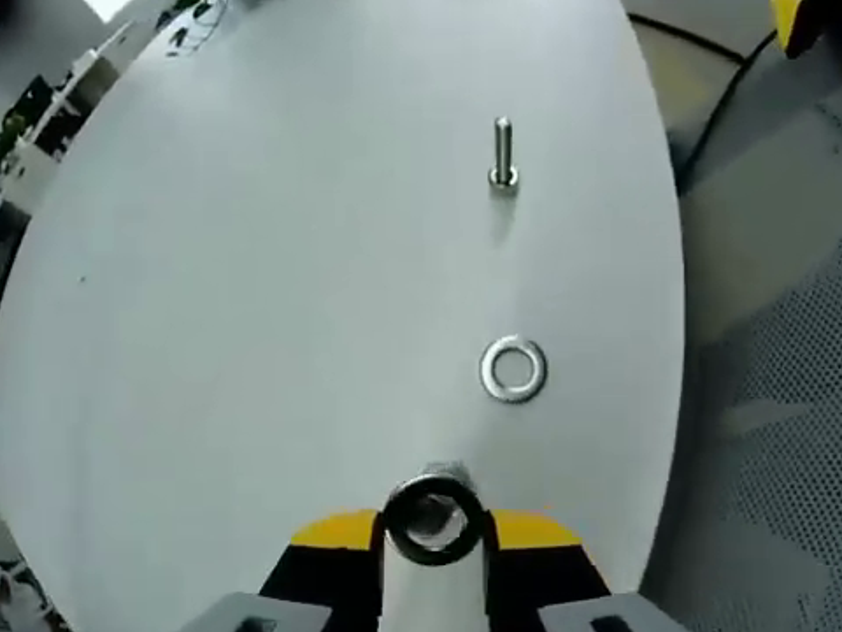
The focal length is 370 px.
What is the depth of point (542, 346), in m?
0.204
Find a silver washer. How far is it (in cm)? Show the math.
Location: (518, 344)
Endpoints: (479, 369), (546, 369)
Size in the image = 546 - 479 = 67 px
True size: about 3.8 cm
Depth = focal length * true size / size in the image = 370 * 3.8 / 67 = 21.0 cm
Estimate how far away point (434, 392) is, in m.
0.209
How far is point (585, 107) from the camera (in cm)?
23.8
